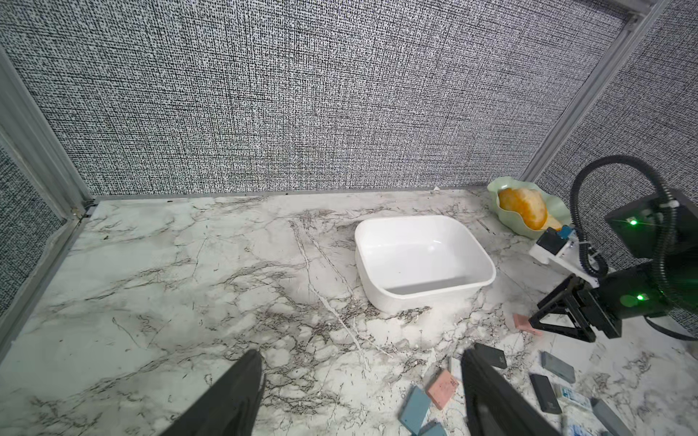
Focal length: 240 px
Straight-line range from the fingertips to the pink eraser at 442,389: 304 millimetres.
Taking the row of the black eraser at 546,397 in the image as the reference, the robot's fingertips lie above it.
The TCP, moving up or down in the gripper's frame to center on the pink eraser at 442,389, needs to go 248 millimetres down.
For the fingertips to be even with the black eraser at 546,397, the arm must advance 141 millimetres.
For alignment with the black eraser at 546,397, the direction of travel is right.
